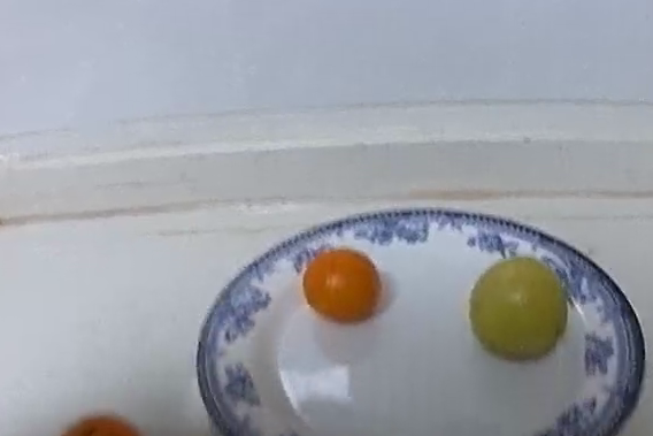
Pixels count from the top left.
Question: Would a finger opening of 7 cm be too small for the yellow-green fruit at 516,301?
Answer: No

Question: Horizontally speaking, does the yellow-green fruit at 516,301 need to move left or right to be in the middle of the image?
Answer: Left

